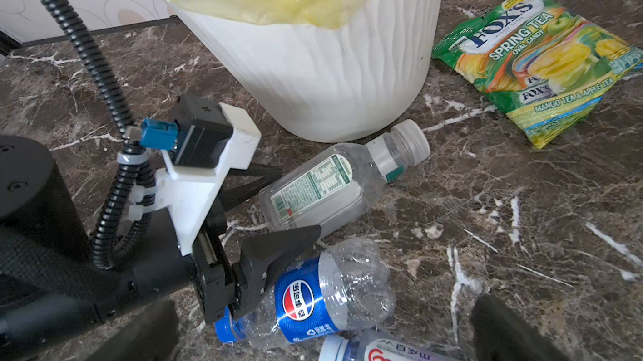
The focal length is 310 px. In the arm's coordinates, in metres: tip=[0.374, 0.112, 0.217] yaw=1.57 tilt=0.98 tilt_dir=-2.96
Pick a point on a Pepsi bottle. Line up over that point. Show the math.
Pepsi bottle: at (333, 294)
Going straight down, the gripper lands at: (378, 313)
Error right in the picture ≈ -0.031 m
Error up in the picture ≈ 0.012 m
Picture right, in the arm's axes = (cos(yaw), sin(yaw)) = (cos(1.57), sin(1.57)) = (0.001, 1.000)
Picture up, in the arm's axes = (-sin(yaw), cos(yaw)) = (-1.000, 0.001)
Move = error right * picture right + error up * picture up = -0.031 * (0.001, 1.000) + 0.012 * (-1.000, 0.001) = (-0.012, -0.031) m
New position = tip + move = (0.374, 0.112) + (-0.012, -0.031) = (0.362, 0.081) m
Length of the move = sqrt((-0.012)^2 + (-0.031)^2) = 0.033 m
Lined up before moving (within 0.02 m)? 0.033 >= 0.02, so no
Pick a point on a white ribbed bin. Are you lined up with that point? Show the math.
White ribbed bin: at (336, 82)
Going straight down, the gripper lands at: (378, 313)
Error right in the picture ≈ -0.010 m
Error up in the picture ≈ 0.151 m
Picture right, in the arm's axes = (cos(yaw), sin(yaw)) = (cos(1.57), sin(1.57)) = (0.001, 1.000)
Picture up, in the arm's axes = (-sin(yaw), cos(yaw)) = (-1.000, 0.001)
Move = error right * picture right + error up * picture up = -0.010 * (0.001, 1.000) + 0.151 * (-1.000, 0.001) = (-0.151, -0.010) m
New position = tip + move = (0.374, 0.112) + (-0.151, -0.010) = (0.223, 0.102) m
Length of the move = sqrt((-0.151)^2 + (-0.010)^2) = 0.151 m
Lined up (within 0.02 m)? 0.151 >= 0.02, so no
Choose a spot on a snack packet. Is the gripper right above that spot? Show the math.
Snack packet: at (532, 54)
Going straight down, the gripper lands at: (378, 313)
Error right in the picture ≈ 0.172 m
Error up in the picture ≈ 0.212 m
Picture right, in the arm's axes = (cos(yaw), sin(yaw)) = (cos(1.57), sin(1.57)) = (0.001, 1.000)
Picture up, in the arm's axes = (-sin(yaw), cos(yaw)) = (-1.000, 0.001)
Move = error right * picture right + error up * picture up = 0.172 * (0.001, 1.000) + 0.212 * (-1.000, 0.001) = (-0.212, 0.172) m
New position = tip + move = (0.374, 0.112) + (-0.212, 0.172) = (0.162, 0.284) m
Length of the move = sqrt((-0.212)^2 + 0.172^2) = 0.273 m
Lined up (within 0.02 m)? 0.273 >= 0.02, so no
